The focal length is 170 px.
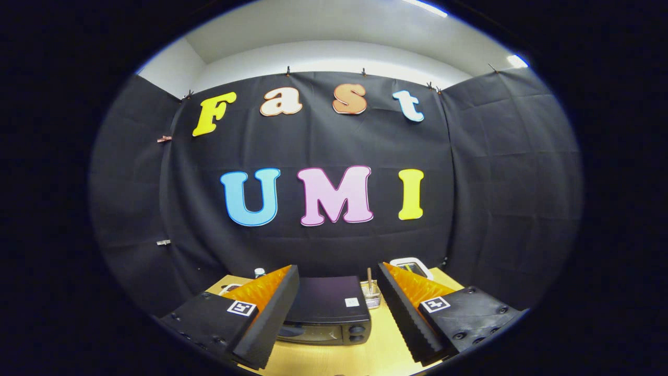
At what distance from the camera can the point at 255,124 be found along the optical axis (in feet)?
2.710

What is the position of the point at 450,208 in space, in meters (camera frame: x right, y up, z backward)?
(0.737, -0.104, -0.955)

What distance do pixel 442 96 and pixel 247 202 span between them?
1.603 metres

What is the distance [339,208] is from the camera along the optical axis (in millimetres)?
875

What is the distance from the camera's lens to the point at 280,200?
845mm

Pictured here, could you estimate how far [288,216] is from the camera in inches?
33.38

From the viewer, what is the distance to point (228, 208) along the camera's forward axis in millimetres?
804

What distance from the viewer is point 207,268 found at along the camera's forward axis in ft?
2.379

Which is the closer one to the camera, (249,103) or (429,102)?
(249,103)

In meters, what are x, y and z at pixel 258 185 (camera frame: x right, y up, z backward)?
(-0.421, 0.059, -0.834)

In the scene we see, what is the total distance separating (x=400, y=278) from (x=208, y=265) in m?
1.139

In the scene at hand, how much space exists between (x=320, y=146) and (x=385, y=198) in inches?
18.76

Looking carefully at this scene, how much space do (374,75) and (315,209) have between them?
1.126 m

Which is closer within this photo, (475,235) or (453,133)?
(475,235)

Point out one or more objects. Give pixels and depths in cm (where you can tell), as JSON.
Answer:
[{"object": "white tray", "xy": [414, 266], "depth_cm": 50.3}, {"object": "black toaster oven", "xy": [329, 310]}, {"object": "small wire basket", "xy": [371, 298]}, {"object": "bottle cap", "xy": [259, 272]}, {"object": "light wooden table", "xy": [381, 349]}]

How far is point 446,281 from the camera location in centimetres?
52.9

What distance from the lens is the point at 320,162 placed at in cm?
87.0

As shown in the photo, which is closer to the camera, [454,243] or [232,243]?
[232,243]
